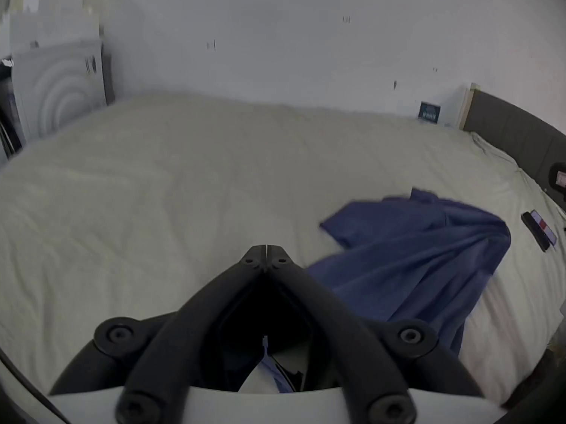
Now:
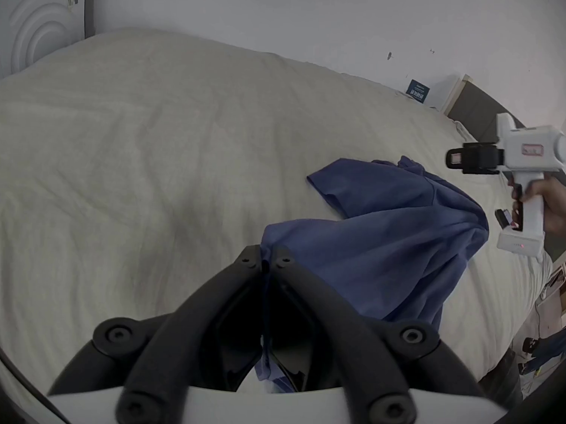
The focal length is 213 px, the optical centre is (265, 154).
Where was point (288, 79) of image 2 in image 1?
[299, 128]
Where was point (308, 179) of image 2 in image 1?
[321, 225]
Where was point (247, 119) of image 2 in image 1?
[261, 175]
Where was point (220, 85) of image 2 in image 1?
[235, 144]
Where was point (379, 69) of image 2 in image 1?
[387, 100]
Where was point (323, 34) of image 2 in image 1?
[328, 77]
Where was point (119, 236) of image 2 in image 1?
[152, 286]
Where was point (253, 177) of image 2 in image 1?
[269, 229]
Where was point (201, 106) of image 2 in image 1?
[219, 167]
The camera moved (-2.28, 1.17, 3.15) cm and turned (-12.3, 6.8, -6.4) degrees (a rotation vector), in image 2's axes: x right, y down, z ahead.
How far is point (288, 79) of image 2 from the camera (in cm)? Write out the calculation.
Match in image 1: (299, 128)
Lens distortion: small
Without the rotation = (299, 128) rotated by (12.3, -6.8, 6.4) degrees = (280, 83)
Shift in x = 280 - 288 = -8 px, too small to triangulate
Depth ~ 61.7 cm
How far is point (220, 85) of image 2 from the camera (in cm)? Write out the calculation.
Match in image 1: (235, 144)
Lens distortion: small
Without the rotation = (235, 144) rotated by (12.3, -6.8, 6.4) degrees = (211, 91)
Shift in x = 211 - 220 = -9 px, too small to triangulate
Depth ~ 45.8 cm
